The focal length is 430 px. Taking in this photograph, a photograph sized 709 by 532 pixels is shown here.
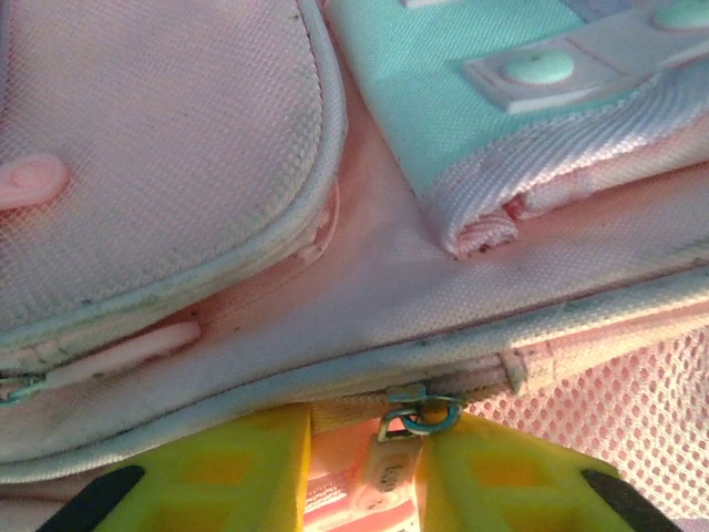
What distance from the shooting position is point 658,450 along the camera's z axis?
10.7 cm

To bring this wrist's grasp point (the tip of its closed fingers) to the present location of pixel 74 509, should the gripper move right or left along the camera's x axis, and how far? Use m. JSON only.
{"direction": "left", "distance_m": 0.037}

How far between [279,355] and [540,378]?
4.6cm

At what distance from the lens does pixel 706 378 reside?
3.99 inches

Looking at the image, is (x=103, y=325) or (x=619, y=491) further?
(x=103, y=325)

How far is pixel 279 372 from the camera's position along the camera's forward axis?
0.078m

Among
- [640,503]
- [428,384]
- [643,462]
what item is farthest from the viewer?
[643,462]

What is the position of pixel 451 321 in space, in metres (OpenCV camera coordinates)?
(0.016, 0.009, 0.073)

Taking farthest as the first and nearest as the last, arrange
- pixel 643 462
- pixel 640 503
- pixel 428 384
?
pixel 643 462, pixel 428 384, pixel 640 503

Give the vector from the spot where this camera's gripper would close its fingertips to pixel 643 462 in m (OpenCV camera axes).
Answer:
(0.072, 0.016, 0.015)

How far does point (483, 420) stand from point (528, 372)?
13 mm

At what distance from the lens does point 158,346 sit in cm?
8.2

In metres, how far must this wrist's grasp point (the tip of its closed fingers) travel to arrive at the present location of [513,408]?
0.039

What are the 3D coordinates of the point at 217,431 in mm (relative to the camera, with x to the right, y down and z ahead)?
(-24, 29, 75)

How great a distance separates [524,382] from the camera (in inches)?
2.89

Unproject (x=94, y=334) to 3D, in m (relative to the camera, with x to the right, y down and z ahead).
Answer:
(-0.050, 0.013, 0.082)

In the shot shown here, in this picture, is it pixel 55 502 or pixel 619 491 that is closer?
pixel 619 491

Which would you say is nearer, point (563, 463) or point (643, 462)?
point (563, 463)

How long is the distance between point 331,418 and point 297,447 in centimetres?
1.0

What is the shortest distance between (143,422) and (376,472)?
0.047 meters

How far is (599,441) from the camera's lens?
10.6 cm

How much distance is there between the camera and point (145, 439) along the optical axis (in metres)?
0.079

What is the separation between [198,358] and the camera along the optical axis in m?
0.081

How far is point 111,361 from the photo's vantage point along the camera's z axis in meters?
0.082

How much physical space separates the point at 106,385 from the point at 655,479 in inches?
5.17

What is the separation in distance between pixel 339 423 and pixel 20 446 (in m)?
0.063
